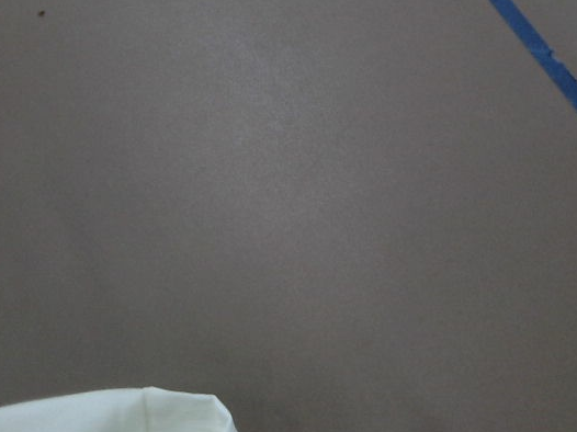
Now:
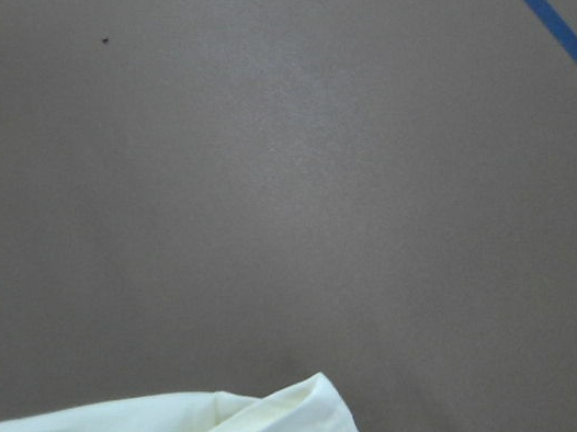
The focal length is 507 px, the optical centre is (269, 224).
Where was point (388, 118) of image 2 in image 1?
[334, 98]
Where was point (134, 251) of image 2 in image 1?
[65, 233]
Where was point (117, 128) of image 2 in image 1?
[52, 105]
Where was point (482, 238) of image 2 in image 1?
[425, 220]
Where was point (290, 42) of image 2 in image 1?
[235, 18]
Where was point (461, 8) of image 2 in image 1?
out of view
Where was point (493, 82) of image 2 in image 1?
[440, 63]
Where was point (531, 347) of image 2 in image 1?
[472, 330]
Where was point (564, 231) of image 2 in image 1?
[508, 214]
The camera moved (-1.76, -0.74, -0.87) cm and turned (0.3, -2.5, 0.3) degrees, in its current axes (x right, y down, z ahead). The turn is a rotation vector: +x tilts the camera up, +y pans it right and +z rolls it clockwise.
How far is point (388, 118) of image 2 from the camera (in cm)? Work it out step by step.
In image 1: (334, 98)
Lens distortion: small
Corrected for the turn = (334, 98) rotated by (-0.3, 2.5, -0.3) degrees = (356, 100)
Shift in x = 356 − 388 = -32 px
Pixels from centre = 356 − 269 = 87 px
Depth = (focal length × move right − pixels from centre × move ahead) ÷ shift = (507 × (-1.76) − 87 × (-0.87)) ÷ (-32) = (-892.32 − (-75.69)) ÷ (-32) = -816.63 ÷ (-32) = 25.5 cm
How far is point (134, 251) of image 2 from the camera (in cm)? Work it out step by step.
In image 1: (65, 233)
Lens distortion: small
Corrected for the turn = (65, 233) rotated by (-0.3, 2.5, -0.3) degrees = (90, 236)
Shift in x = 90 − 134 = -44 px
Pixels from centre = 90 − 269 = -179 px
Depth = (focal length × move right − pixels from centre × move ahead) ÷ shift = (507 × (-1.76) − (-179) × (-0.87)) ÷ (-44) = (-892.32 − 155.73) ÷ (-44) = -1048.05 ÷ (-44) = 23.8 cm
